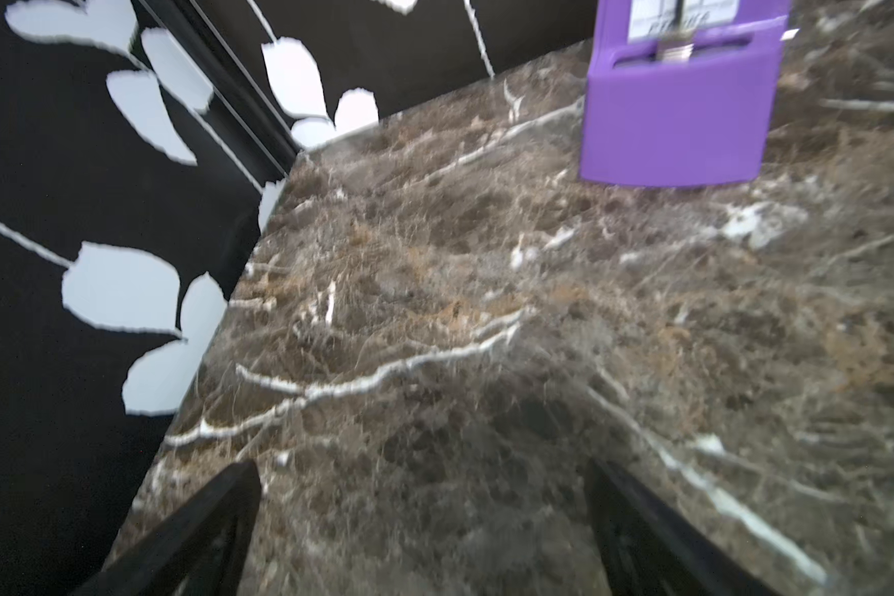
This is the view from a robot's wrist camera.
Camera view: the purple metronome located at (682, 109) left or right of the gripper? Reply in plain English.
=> Relative to the gripper, the purple metronome located at (682, 109) is on the right.
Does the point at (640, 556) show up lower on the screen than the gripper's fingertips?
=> Yes.
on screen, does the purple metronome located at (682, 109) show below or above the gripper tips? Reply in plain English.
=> In the picture, the purple metronome located at (682, 109) is above the gripper tips.
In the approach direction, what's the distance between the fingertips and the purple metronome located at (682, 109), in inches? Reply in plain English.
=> The forward distance from the fingertips along the tool axis to the purple metronome located at (682, 109) is 5.4in.
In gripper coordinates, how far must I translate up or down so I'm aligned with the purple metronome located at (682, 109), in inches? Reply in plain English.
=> The up/down move of the end effector in its own frame that lines it up with the purple metronome located at (682, 109) is 3.3in up.
